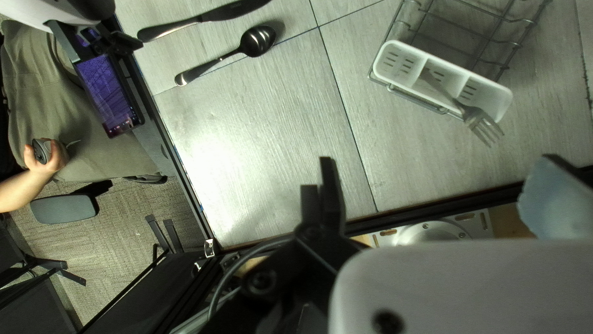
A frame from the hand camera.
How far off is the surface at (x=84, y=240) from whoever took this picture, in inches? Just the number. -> 77.0
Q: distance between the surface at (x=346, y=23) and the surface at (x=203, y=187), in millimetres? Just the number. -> 367
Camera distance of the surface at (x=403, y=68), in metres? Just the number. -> 0.394
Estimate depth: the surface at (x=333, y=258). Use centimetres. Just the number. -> 9.8
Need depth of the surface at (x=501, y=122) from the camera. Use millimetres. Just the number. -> 469
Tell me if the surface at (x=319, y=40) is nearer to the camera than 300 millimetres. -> No.
